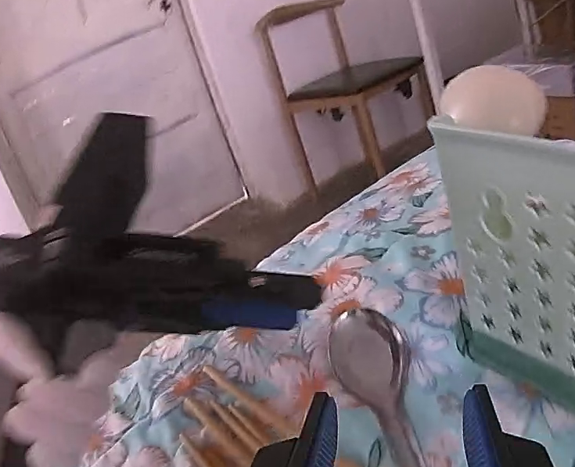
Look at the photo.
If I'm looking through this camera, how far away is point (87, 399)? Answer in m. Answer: About 0.210m
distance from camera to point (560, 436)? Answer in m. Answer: About 0.185m
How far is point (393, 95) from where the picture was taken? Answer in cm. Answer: About 193.3cm
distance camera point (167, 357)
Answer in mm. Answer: About 343mm
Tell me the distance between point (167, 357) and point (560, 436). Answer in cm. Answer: About 26.9cm
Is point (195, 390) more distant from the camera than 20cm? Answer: Yes
